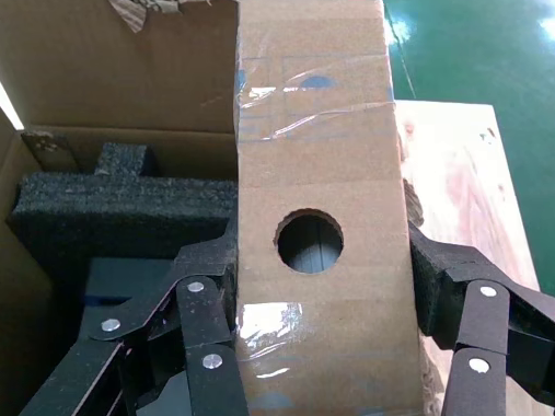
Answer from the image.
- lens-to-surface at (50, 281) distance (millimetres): 498
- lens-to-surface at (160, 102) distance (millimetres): 412
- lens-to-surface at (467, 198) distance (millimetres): 1133
